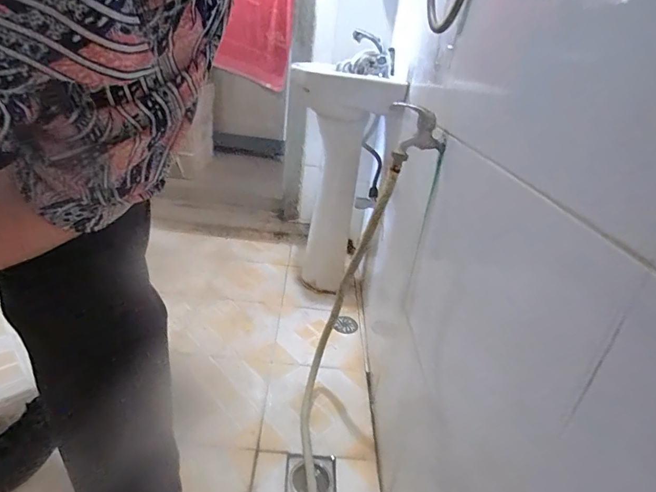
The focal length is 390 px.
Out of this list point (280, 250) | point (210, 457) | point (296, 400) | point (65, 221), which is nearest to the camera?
point (65, 221)

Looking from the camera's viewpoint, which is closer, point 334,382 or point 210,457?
point 210,457

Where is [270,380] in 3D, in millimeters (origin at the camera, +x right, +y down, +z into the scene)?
(-144, 335, 974)

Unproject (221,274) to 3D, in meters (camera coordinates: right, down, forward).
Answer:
(-0.359, 0.095, 1.315)

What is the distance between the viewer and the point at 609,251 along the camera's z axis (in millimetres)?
289

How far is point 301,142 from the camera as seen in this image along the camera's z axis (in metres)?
1.45

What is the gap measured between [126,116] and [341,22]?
1139 millimetres

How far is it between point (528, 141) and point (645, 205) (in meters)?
0.16

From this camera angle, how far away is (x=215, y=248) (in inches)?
56.30

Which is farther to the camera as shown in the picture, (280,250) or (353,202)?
(280,250)

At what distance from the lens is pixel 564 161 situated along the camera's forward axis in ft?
1.05

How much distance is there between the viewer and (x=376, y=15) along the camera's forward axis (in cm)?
112.1

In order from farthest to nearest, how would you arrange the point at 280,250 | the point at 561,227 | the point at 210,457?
1. the point at 280,250
2. the point at 210,457
3. the point at 561,227

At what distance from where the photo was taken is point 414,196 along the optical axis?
0.83 m

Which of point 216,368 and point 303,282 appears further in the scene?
point 303,282

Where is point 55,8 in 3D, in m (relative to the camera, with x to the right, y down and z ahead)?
(-0.092, -0.080, 0.131)

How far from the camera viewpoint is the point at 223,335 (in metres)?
1.08

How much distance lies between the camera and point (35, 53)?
0.455 feet

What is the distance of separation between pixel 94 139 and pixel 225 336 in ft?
3.00

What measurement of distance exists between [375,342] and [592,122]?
0.93 m

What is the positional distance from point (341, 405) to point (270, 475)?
0.24 meters

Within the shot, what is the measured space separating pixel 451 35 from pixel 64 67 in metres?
0.58

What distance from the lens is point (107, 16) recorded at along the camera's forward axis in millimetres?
139
